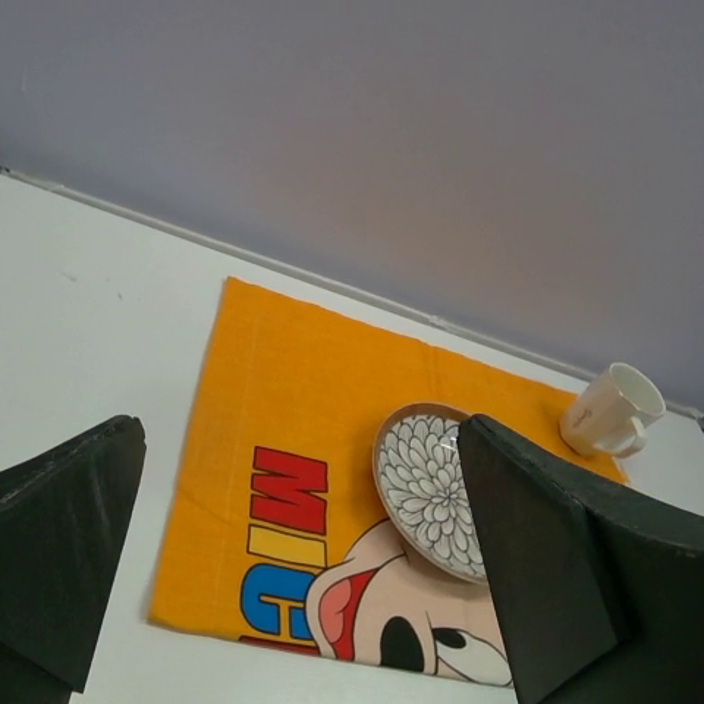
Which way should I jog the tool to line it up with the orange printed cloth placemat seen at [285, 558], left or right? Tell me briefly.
Left, as far as I can tell.
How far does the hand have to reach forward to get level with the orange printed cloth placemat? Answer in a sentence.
It's 9.3 cm.
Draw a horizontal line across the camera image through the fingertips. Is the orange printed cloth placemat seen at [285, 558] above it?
No.
